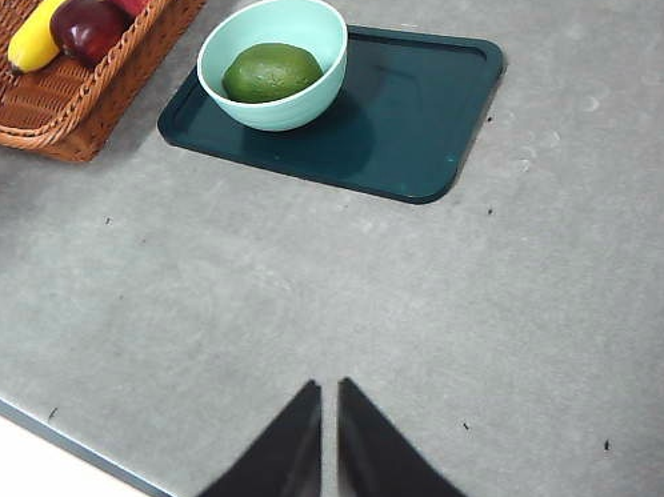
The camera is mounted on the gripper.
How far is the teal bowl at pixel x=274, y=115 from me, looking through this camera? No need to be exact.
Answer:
0.45 metres
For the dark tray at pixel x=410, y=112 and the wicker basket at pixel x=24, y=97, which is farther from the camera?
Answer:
the wicker basket
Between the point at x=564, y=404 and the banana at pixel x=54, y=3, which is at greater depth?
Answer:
the banana at pixel x=54, y=3
